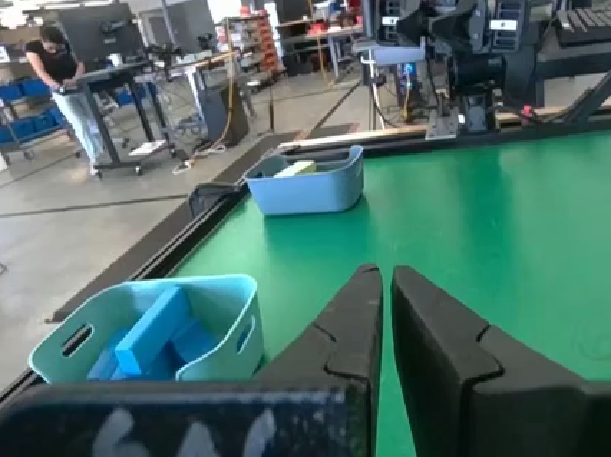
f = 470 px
The displacement from the fingertips to the blue block at column 162, row 320 in the end-effector frame is 14 centimetres to the left, 14 centimetres down and 19 centimetres forward.
